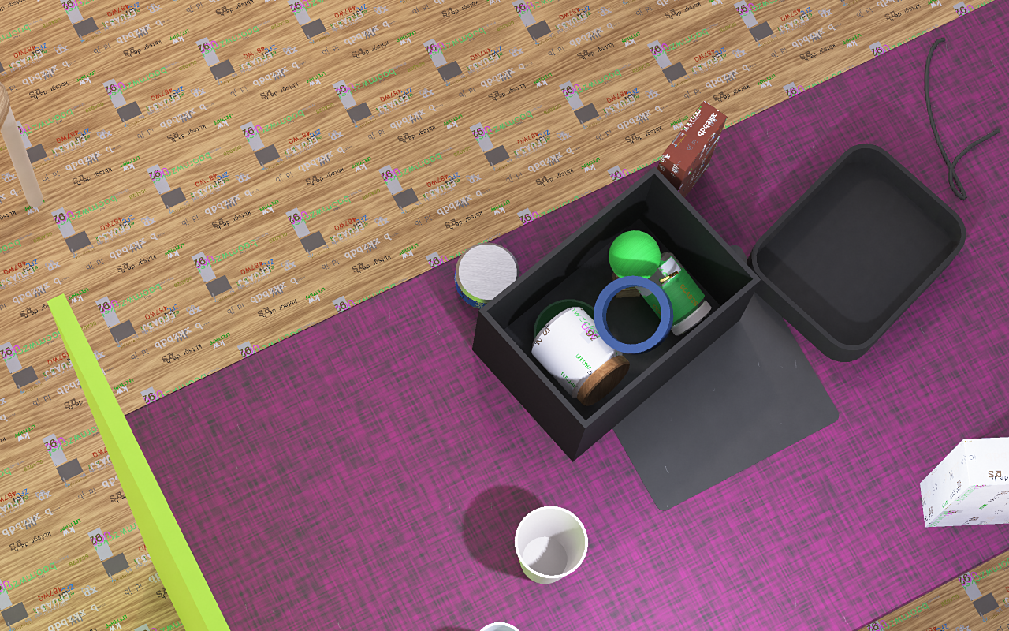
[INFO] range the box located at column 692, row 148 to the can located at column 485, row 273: 0.32 meters
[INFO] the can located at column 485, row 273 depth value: 3.06 meters
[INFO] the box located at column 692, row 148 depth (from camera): 2.97 meters
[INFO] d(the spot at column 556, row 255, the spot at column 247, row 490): 0.50 meters
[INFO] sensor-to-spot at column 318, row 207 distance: 4.08 meters
